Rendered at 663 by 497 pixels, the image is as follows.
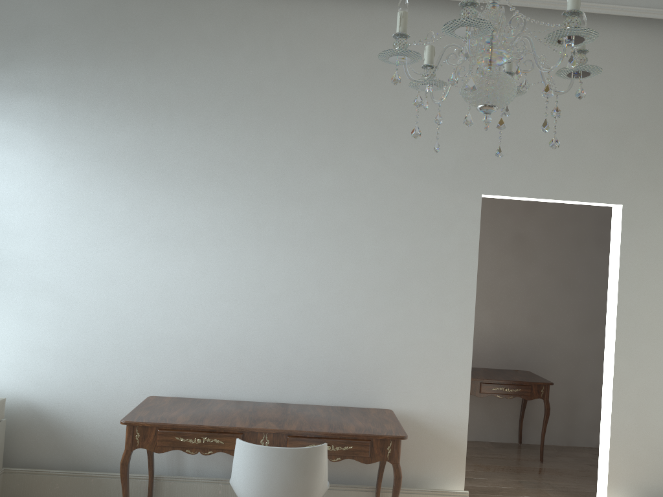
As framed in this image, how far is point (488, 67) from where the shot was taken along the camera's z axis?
1.63 metres

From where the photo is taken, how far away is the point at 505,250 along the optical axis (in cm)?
523

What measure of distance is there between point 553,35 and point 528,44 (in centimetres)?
244

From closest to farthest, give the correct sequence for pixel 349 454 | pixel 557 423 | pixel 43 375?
pixel 349 454 < pixel 43 375 < pixel 557 423

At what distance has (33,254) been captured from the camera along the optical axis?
11.3 feet

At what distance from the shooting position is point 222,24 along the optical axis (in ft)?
11.6

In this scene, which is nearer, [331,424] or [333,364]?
[331,424]

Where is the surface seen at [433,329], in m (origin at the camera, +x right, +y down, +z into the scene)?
(0.63, 0.50, 3.55)

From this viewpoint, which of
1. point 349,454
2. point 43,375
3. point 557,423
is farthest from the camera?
point 557,423

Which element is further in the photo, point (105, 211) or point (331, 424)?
point (105, 211)

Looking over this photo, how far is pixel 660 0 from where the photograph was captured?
3.55m

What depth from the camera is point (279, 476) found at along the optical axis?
2.45m

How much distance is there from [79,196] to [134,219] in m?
0.36

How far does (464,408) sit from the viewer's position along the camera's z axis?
11.6ft

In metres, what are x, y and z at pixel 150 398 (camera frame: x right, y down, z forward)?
(-1.04, 0.86, 3.29)

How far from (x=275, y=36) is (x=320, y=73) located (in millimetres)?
356

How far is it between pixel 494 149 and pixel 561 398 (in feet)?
9.11

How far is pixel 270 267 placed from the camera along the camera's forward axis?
3.51 m

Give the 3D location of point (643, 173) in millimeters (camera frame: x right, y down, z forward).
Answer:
(1976, -478, 3639)

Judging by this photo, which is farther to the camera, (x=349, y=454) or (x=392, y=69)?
(x=392, y=69)

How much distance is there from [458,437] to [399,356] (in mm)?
616

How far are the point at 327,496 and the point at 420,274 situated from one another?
1.44m

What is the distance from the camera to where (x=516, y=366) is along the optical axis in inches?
205
